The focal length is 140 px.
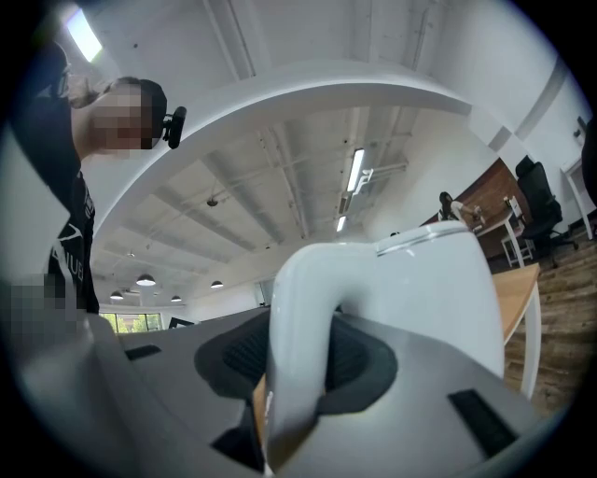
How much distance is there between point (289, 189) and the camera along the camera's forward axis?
349.2 cm

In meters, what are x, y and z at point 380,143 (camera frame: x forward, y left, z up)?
(2.653, -1.850, 2.246)

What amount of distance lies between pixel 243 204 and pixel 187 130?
2.883 metres

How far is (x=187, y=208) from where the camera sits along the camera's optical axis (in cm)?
315.9

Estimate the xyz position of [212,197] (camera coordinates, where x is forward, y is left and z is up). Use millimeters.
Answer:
(2301, 1636, 780)

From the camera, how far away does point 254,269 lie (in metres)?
6.686

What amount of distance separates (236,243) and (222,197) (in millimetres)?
2731

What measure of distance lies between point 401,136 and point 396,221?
2.646 metres

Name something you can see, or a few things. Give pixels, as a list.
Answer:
- thick white loop handle (297, 345)

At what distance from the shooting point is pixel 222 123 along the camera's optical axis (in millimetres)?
755

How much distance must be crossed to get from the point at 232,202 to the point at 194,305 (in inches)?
268.40

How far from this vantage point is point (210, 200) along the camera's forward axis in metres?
2.279

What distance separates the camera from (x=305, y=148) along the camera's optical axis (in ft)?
8.552

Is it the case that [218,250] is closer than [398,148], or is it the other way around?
[398,148]

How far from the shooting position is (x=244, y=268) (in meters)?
6.759

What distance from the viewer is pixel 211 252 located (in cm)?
569.4

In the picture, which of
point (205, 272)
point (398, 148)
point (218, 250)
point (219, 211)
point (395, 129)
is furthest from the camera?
point (205, 272)

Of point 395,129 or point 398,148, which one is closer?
point 395,129
